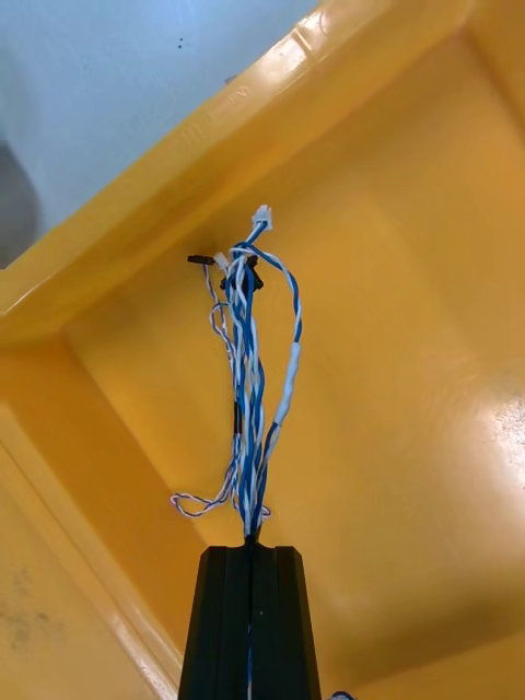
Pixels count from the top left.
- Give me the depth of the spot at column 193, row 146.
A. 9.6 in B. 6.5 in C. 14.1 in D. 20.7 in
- B
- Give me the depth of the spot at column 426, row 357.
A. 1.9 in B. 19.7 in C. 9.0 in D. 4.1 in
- C
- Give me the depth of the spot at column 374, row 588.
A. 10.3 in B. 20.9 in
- A
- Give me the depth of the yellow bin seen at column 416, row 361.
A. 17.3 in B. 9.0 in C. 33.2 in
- B
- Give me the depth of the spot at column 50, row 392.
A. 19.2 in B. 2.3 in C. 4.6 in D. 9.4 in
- D
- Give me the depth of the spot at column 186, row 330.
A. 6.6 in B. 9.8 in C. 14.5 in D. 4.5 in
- B
